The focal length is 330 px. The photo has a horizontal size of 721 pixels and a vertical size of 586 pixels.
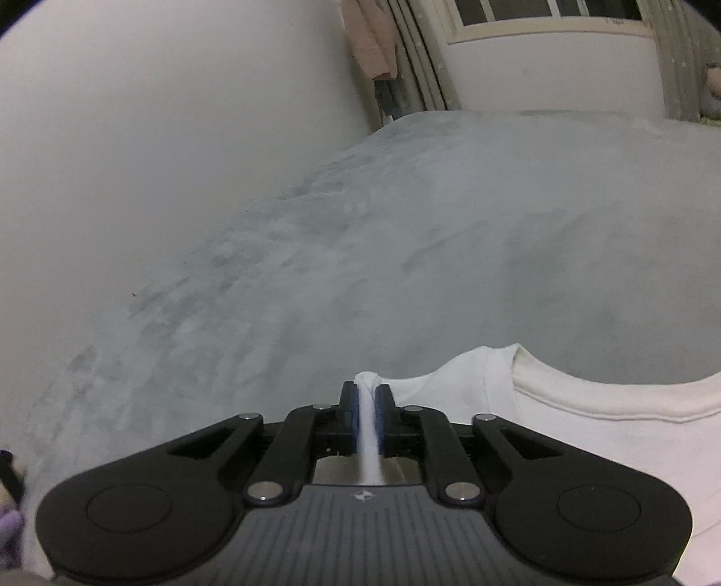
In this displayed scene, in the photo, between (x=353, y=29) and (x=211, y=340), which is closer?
(x=211, y=340)

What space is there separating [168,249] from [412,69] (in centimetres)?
174.5

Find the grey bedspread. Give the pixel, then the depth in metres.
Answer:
[451,235], 0.299 metres

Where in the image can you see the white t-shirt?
(563,433)

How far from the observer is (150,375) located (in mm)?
254

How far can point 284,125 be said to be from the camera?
4.798ft

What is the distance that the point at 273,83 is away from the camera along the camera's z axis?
134.8 cm

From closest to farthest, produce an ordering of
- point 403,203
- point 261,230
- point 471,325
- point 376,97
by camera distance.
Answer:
point 471,325
point 403,203
point 261,230
point 376,97

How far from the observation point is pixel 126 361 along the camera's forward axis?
284 mm

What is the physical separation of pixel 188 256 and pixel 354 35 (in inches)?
72.39

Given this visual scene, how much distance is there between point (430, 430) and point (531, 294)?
0.154 metres

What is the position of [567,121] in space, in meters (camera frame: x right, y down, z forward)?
(0.512, -0.474, 0.627)

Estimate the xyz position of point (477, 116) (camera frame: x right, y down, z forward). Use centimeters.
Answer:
(36.1, -61.4, 88.6)

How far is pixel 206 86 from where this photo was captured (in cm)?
105.7

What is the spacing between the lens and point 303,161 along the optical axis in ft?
5.271

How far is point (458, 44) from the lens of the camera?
5.166 ft

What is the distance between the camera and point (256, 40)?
1.193m

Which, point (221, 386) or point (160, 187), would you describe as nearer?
point (221, 386)

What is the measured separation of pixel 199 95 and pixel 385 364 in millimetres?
1418
